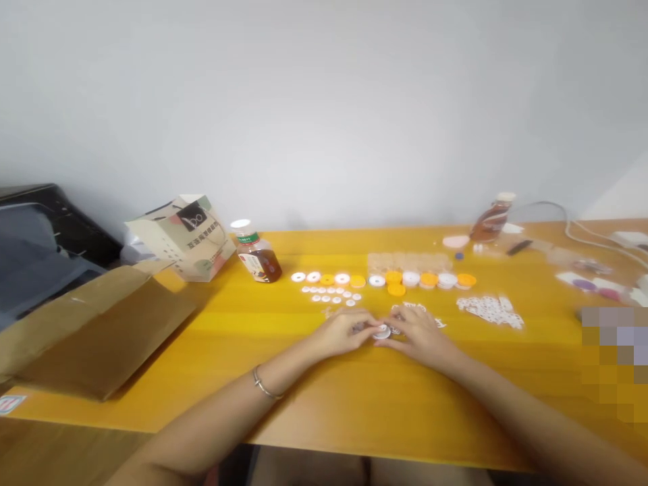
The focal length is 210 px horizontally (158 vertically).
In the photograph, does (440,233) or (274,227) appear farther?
(274,227)

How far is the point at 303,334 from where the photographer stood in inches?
15.14

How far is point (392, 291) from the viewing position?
17.31 inches

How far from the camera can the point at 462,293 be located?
42.0 cm

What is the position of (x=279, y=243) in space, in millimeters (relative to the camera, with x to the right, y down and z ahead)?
(-138, 3, 659)

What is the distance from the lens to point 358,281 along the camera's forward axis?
472 millimetres

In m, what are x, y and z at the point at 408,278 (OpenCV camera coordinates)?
(0.181, 0.100, 0.456)

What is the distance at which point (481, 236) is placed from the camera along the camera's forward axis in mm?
576

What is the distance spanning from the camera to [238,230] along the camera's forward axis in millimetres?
407

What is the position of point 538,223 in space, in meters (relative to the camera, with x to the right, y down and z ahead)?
(0.629, -0.074, 0.632)

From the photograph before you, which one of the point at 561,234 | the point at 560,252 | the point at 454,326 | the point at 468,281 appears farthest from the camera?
the point at 561,234

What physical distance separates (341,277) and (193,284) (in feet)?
1.205

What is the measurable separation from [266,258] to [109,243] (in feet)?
5.916

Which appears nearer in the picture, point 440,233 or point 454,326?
point 454,326

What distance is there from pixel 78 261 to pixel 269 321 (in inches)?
43.73

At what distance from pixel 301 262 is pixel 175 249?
28.5 centimetres

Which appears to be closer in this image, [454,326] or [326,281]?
[454,326]

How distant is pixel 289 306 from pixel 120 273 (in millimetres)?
295

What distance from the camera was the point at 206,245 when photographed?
0.502 metres

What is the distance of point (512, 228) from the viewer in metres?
0.617

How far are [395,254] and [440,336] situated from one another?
0.251 m

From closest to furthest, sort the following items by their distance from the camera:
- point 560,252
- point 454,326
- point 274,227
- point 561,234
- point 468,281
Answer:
1. point 454,326
2. point 468,281
3. point 560,252
4. point 561,234
5. point 274,227

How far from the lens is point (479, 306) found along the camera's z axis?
394 millimetres
